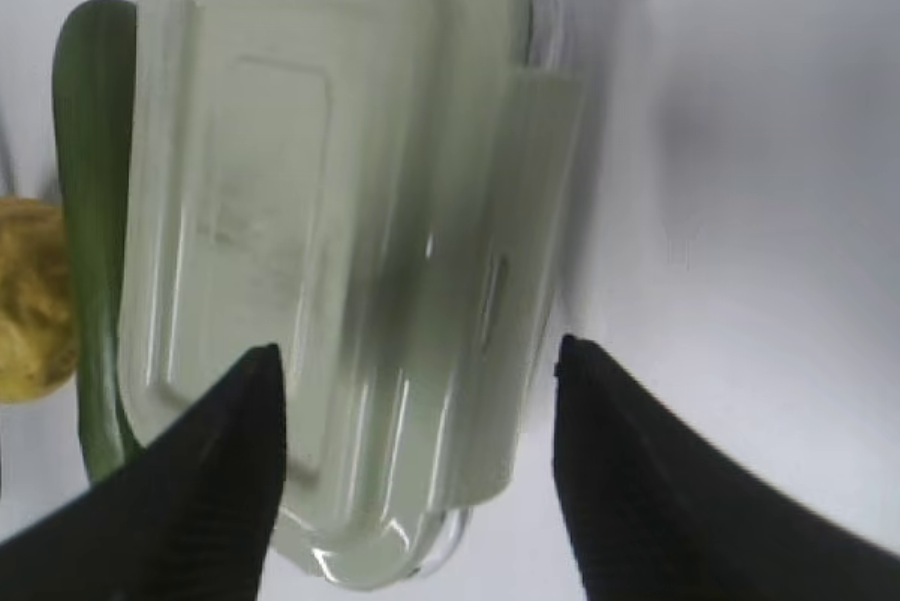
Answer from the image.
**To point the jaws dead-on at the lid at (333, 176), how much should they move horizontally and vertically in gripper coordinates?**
left 1.6 centimeters / up 2.5 centimeters

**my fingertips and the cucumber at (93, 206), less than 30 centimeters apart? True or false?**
true

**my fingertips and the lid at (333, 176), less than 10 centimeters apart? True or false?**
true

